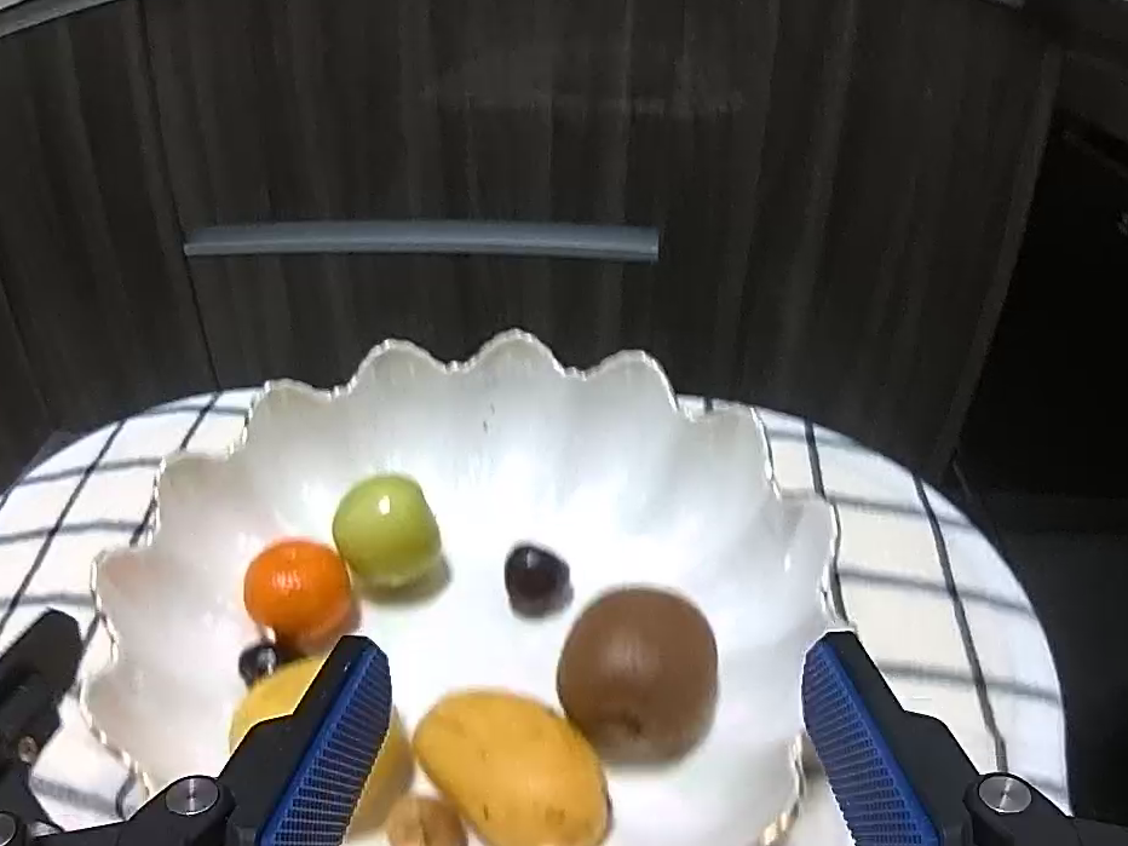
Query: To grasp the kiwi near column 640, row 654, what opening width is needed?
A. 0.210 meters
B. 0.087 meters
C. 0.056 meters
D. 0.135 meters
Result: C.
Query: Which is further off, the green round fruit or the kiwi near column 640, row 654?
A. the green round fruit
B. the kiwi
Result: A.
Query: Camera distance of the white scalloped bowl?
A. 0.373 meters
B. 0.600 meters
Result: A.
